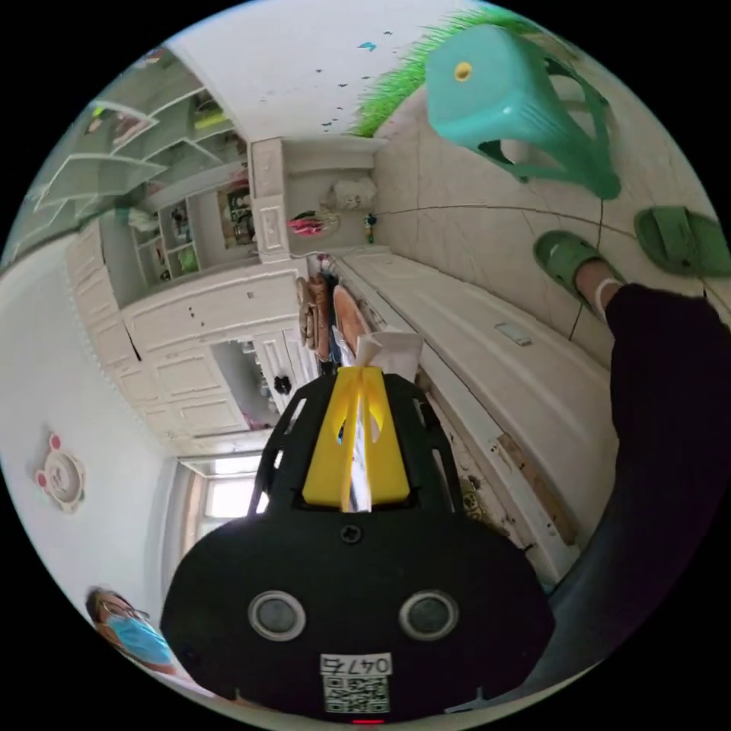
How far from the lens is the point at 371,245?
1.374 metres

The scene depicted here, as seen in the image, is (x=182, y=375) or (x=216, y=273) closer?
(x=216, y=273)

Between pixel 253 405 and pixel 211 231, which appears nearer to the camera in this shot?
pixel 211 231

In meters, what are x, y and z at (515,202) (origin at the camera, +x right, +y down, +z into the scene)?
(0.408, -0.466, 0.394)

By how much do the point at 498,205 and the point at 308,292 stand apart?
71.4cm

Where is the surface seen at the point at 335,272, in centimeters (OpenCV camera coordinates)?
(-12.0, -35.8, 73.2)

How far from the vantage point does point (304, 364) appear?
153.4 centimetres

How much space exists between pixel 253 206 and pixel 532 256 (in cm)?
127.7

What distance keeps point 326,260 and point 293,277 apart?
25.1 centimetres

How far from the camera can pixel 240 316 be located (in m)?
1.226

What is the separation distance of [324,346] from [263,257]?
0.736m

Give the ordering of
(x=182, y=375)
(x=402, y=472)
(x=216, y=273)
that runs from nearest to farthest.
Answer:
(x=402, y=472) → (x=216, y=273) → (x=182, y=375)

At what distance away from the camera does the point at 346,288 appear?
2.077ft

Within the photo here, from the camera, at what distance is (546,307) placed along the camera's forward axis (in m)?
0.418

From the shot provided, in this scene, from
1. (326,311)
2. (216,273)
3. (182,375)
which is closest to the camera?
(326,311)

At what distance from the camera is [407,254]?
107.6 centimetres

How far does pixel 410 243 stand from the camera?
1.012 metres

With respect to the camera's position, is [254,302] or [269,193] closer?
[269,193]

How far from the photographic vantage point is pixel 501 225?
0.473 meters

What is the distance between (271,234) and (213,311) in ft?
2.081

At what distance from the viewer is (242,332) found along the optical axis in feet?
4.233

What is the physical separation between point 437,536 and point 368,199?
1752 mm

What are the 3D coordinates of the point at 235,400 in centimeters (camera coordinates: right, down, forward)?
(-111.7, 25.5, 159.1)
